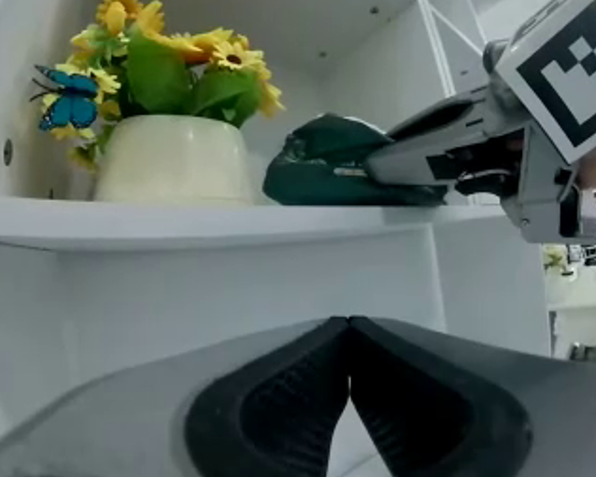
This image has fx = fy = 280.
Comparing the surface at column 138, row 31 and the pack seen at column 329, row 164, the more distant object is the pack seen at column 329, row 164.
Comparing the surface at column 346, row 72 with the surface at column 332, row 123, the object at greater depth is the surface at column 346, row 72.
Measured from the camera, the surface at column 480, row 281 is 55.4cm away.
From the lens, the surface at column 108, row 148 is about 18.4cm away.
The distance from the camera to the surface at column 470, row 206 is 28.4cm.
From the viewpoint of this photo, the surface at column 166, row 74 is 17.0cm away.
